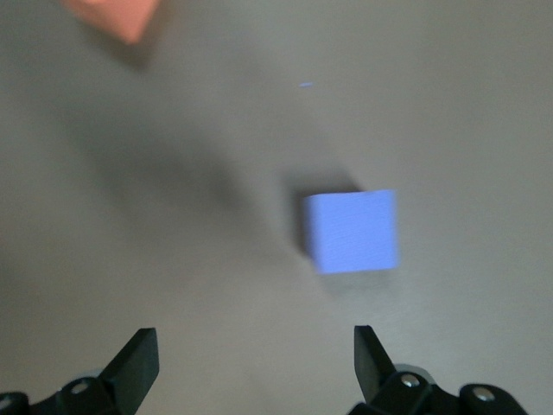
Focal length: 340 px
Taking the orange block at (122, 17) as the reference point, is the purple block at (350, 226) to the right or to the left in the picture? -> right
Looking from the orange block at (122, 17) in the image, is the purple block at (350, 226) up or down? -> down
